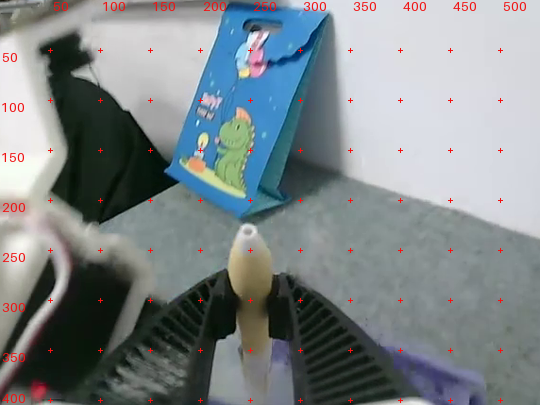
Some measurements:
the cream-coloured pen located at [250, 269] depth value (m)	0.12
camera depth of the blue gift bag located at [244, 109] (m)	0.59
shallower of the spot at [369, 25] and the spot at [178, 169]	spot at [369, 25]
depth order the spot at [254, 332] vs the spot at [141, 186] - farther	spot at [141, 186]
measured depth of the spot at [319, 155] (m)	0.63
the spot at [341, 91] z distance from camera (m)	0.54
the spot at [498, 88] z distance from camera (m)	0.39
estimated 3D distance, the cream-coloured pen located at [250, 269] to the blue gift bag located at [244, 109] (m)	0.50
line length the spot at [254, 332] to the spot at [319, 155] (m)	0.52
